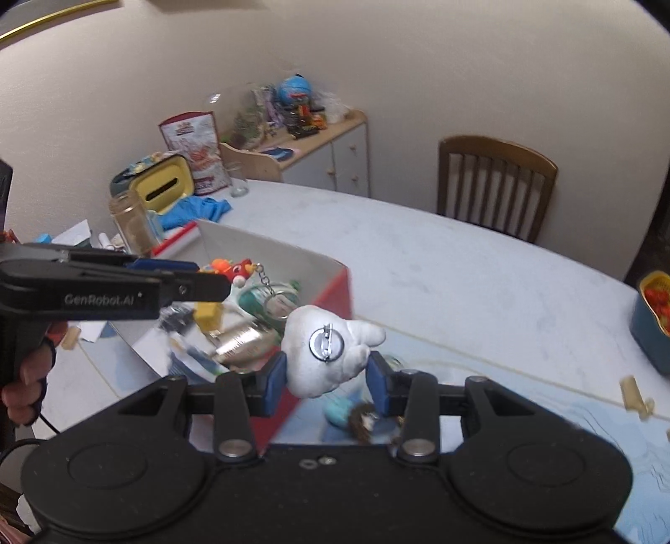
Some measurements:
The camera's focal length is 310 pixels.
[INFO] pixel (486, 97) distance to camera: 846 millimetres
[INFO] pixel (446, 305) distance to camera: 423 millimetres
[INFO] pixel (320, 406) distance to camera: 331 millimetres
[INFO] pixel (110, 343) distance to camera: 417 millimetres
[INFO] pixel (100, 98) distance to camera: 540 millimetres
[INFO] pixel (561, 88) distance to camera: 661 millimetres
